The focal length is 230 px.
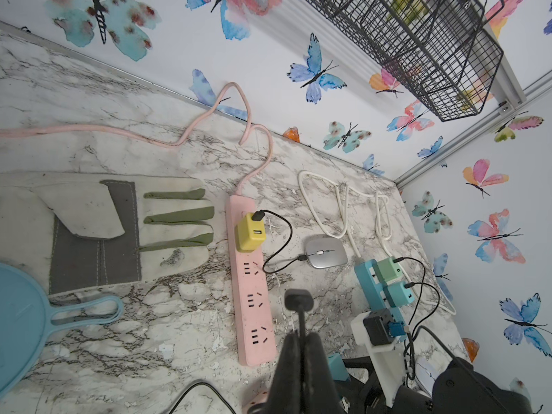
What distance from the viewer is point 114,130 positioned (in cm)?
35.8

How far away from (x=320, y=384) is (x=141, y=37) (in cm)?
50.9

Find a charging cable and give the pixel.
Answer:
(290, 231)

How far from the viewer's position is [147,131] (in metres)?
0.39

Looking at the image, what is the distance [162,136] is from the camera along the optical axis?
40.0 cm

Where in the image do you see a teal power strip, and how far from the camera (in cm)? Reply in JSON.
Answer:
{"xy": [365, 279], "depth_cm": 48.1}

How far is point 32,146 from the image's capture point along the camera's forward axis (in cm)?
30.0

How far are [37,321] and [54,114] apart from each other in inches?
9.56

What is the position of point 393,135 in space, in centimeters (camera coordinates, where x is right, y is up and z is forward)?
(36.3, 20.4, 68.4)

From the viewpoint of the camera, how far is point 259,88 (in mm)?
500

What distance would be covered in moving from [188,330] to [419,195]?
0.87 m

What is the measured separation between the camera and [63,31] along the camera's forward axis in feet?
1.26

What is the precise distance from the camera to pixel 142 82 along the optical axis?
0.43 meters

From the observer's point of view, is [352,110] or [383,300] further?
[352,110]

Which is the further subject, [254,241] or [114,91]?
[114,91]

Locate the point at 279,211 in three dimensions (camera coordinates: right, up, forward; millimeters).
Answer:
(10, -9, 462)

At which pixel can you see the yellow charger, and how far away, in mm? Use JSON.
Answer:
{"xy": [250, 232], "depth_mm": 313}

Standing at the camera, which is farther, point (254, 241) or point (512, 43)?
point (512, 43)

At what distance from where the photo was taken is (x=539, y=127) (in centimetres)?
58.3

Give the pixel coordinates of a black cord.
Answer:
[299, 299]

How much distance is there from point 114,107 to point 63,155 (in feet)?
0.35

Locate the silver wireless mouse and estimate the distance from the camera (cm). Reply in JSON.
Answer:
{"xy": [324, 252], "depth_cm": 44.7}
